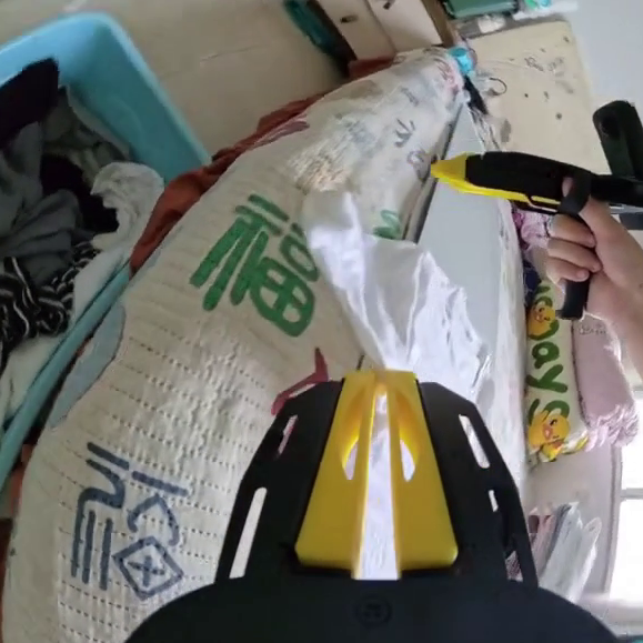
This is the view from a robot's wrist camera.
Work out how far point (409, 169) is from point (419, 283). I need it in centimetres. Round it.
21 centimeters
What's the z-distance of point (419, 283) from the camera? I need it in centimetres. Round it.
34 centimeters
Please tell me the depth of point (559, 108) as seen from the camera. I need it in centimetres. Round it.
111 centimeters
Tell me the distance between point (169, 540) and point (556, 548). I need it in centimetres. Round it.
94 centimeters
